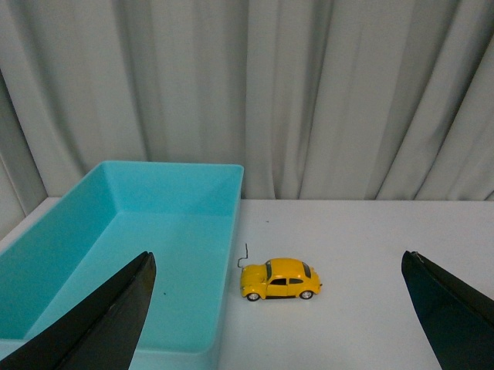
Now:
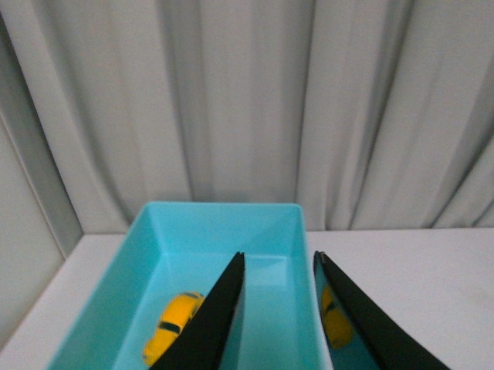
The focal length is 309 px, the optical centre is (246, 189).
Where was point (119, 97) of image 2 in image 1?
[78, 63]
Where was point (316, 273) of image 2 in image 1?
on the gripper
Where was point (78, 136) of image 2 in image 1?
[40, 97]
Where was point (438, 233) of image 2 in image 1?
[379, 204]
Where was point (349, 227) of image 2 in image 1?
[297, 196]
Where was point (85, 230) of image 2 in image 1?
[49, 192]
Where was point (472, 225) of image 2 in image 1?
[412, 197]
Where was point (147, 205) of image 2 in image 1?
[102, 163]
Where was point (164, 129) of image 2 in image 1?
[119, 93]
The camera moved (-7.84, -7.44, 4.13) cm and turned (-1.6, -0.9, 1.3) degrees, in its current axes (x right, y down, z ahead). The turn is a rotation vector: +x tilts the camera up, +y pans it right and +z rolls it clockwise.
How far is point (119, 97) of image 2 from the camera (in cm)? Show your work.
In image 1: (78, 63)
Lens distortion: small
Without the rotation = (78, 63) rotated by (1.6, 0.9, -1.3) degrees = (79, 58)
Shift in x = 79 - 119 = -40 px
Pixels from centre = 79 - 246 = -167 px
Depth = (focal length × move right - pixels from centre × move ahead) / shift = (309 × (-7.84) - (-167) × 4.13) / (-40) = (-2422.56 - (-689.71)) / (-40) = -1732.85 / (-40) = 43.3 cm
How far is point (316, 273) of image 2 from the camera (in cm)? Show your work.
In image 1: it moves with the camera, so can't triangulate
Depth ≈ 9.4 cm
